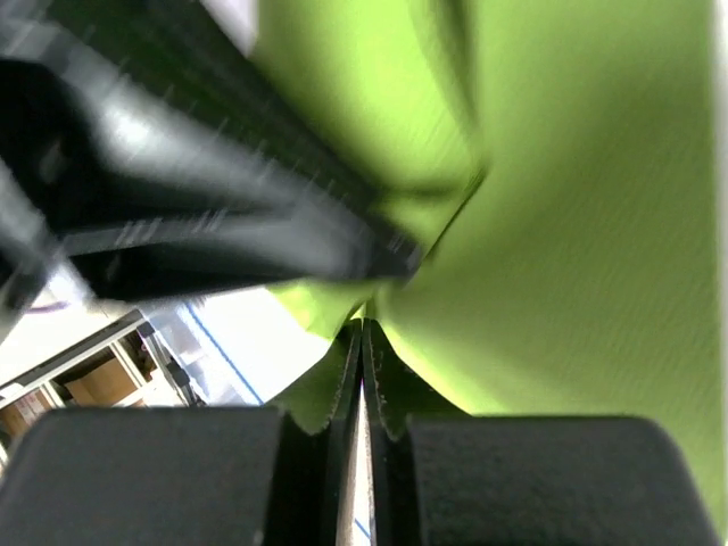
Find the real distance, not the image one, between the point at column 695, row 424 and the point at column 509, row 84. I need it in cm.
7.8 centimetres
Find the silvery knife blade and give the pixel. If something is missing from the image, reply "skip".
skip
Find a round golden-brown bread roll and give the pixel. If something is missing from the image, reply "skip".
skip
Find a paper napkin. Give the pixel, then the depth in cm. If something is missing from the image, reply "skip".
column 569, row 228, 8.8 centimetres
